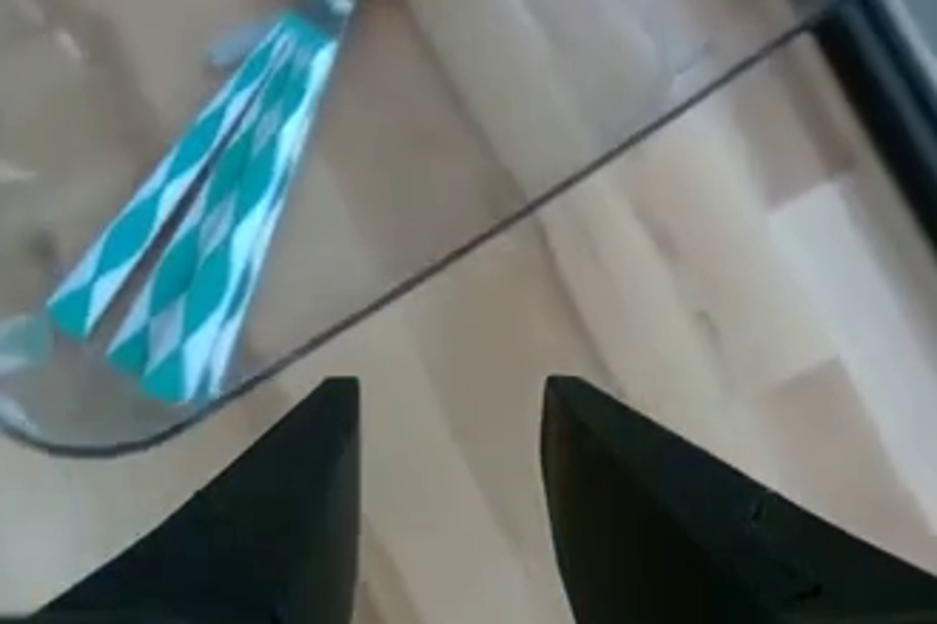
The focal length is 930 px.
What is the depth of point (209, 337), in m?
0.260
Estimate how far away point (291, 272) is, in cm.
29.4
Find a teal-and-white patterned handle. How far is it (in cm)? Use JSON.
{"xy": [178, 334], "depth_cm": 26.0}
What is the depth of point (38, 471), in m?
0.272
